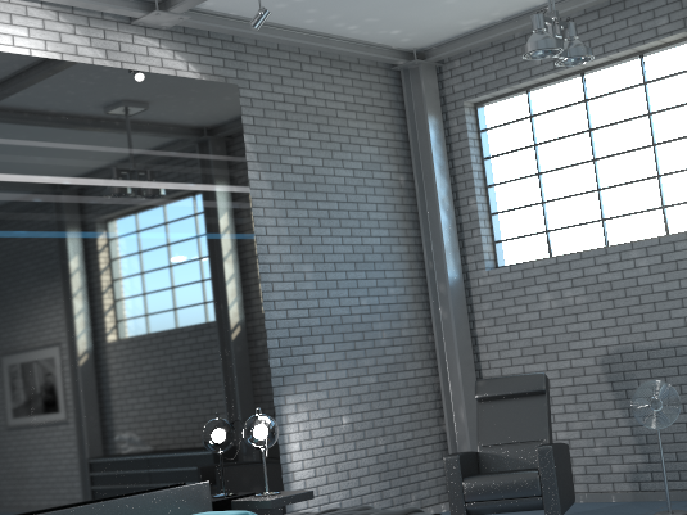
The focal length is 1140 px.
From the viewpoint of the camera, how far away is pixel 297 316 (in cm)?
882

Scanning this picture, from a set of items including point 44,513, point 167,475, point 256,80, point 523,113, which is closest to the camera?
point 44,513

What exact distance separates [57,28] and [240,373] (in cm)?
267

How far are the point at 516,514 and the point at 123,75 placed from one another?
450 centimetres

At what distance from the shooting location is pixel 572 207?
9.44 metres

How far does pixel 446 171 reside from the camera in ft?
32.6

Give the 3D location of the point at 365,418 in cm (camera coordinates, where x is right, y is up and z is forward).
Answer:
(18, -130, 919)

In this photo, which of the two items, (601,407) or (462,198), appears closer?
(601,407)

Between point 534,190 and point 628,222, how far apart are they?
950 mm

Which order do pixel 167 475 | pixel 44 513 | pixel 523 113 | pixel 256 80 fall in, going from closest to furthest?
pixel 44 513 < pixel 167 475 < pixel 256 80 < pixel 523 113

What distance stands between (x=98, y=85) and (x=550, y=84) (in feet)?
12.8

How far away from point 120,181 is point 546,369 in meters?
3.89

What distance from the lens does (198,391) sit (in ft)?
25.7

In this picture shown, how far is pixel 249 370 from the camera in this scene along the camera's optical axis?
8199mm

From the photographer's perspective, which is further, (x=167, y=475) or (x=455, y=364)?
(x=455, y=364)

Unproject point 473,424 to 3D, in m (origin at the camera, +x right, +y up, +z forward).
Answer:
(1.11, -1.42, 9.65)

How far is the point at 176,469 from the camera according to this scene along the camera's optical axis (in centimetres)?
761

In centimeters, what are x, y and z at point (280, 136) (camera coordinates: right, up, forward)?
(-49, 95, 901)

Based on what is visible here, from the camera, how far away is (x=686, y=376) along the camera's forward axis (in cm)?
852

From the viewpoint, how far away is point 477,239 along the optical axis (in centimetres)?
988

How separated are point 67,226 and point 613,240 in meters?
4.37

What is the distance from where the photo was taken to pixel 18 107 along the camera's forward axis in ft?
23.6

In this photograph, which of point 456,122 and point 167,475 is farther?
point 456,122
